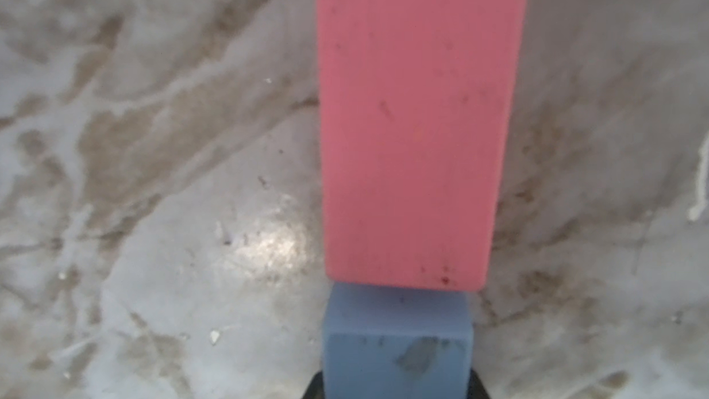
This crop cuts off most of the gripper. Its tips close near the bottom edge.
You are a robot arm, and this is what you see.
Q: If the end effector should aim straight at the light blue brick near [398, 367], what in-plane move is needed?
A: left by 0.000 meters; up by 0.023 meters
